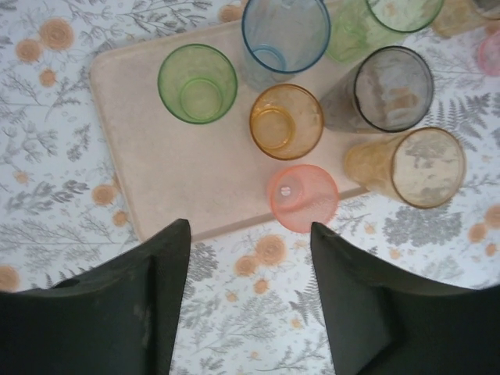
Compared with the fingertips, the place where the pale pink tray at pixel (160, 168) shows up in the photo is higher.
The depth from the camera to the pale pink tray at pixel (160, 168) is 41 cm.
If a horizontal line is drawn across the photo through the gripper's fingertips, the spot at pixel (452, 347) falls below it.
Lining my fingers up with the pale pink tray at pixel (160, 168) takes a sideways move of 12 cm to the left.
